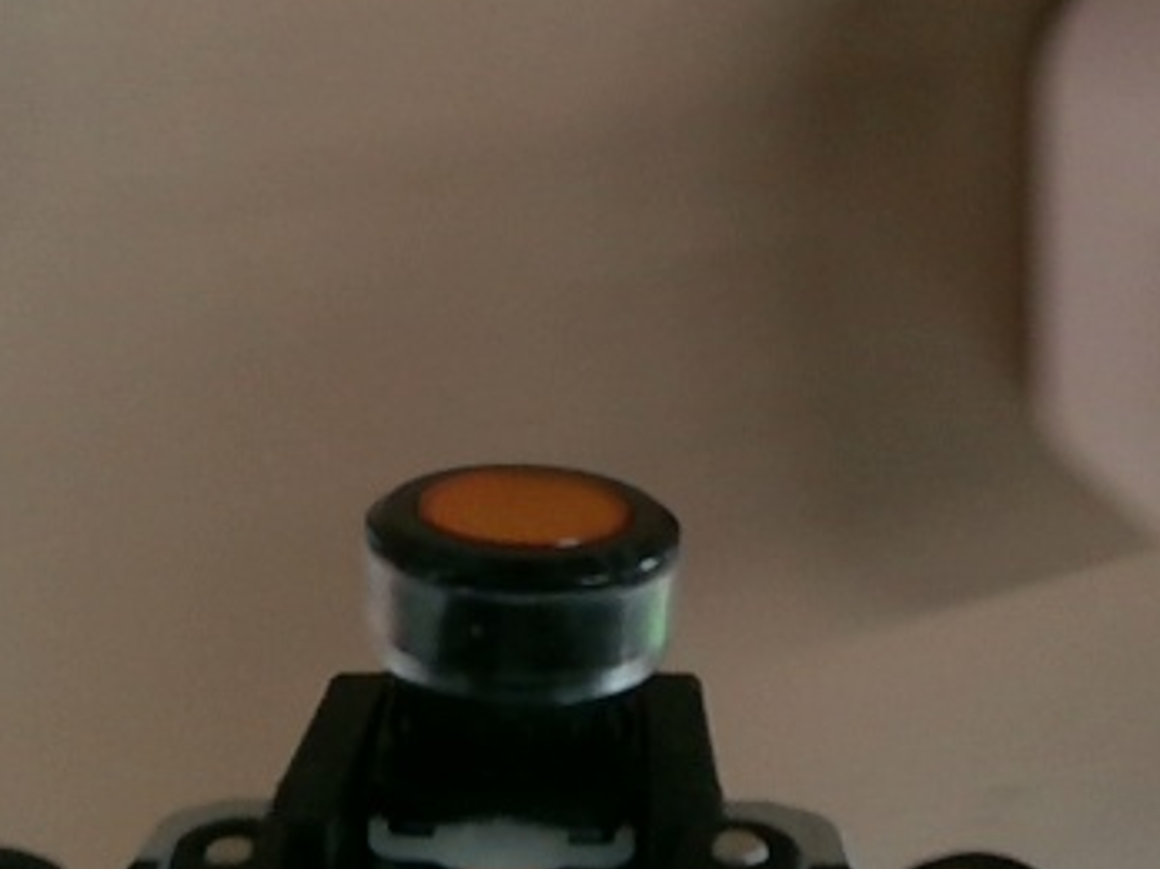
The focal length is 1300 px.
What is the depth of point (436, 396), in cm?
40.7
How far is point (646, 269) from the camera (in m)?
0.41
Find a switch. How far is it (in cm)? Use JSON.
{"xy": [523, 579], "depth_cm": 12.9}
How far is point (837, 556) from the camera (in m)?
0.47
